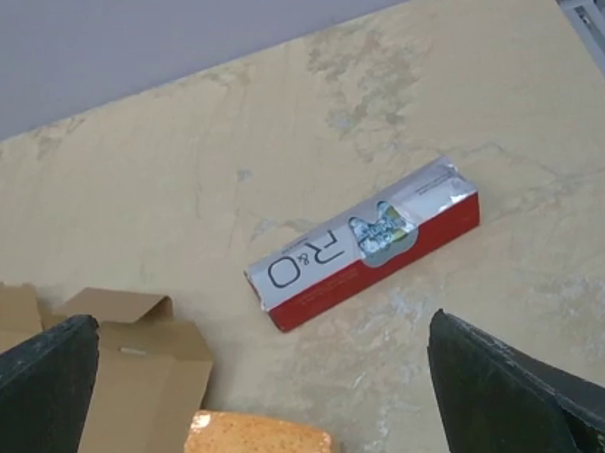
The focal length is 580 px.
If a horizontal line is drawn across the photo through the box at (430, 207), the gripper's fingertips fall below it.
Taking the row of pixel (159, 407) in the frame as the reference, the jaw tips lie above it.
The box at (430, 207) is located 32 cm from the end effector's fingertips.
